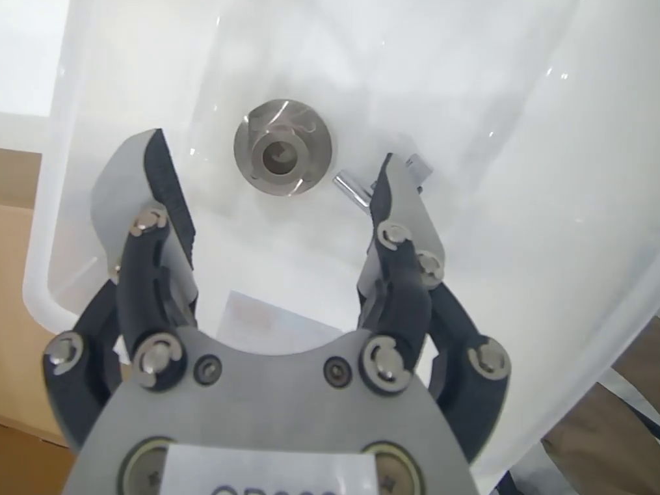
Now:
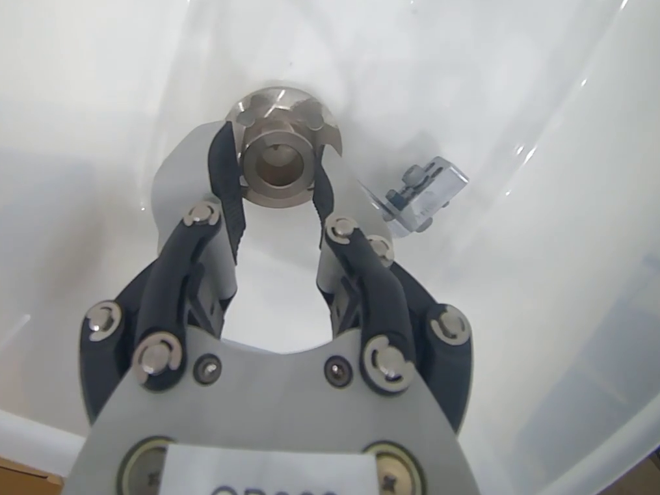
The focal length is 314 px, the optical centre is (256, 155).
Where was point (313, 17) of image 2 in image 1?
[303, 43]
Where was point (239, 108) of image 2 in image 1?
[248, 116]
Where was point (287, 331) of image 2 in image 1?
[298, 313]
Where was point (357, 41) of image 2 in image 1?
[339, 59]
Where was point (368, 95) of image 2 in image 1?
[352, 102]
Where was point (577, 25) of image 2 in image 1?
[534, 33]
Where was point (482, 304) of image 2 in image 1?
[478, 292]
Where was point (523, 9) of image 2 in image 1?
[480, 24]
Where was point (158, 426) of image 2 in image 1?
on the gripper
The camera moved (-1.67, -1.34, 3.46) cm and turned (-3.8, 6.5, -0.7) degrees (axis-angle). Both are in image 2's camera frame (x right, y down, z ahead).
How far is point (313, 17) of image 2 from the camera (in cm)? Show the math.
Match in image 1: (303, 43)
Lens distortion: small
Without the rotation = (303, 43) rotated by (3.8, -6.5, 0.7) degrees = (269, 21)
Disparity in x = 269 - 313 = -44 px
Pixels from centre = 269 - 256 = 13 px
Depth = (focal length × move right - pixels from centre × move ahead) / disparity = (314 × (-1.67) - 13 × 3.46) / (-44) = (-524.38 - 44.98) / (-44) = -569.36 / (-44) = 12.9 cm
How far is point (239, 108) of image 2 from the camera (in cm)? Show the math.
Match in image 1: (248, 116)
Lens distortion: small
Without the rotation = (248, 116) rotated by (3.8, -6.5, 0.7) degrees = (212, 94)
Disparity in x = 212 - 239 = -27 px
Pixels from centre = 212 - 256 = -44 px
Depth = (focal length × move right - pixels from centre × move ahead) / disparity = (314 × (-1.67) - (-44) × 3.46) / (-27) = (-524.38 - (-152.24)) / (-27) = -372.14 / (-27) = 13.8 cm
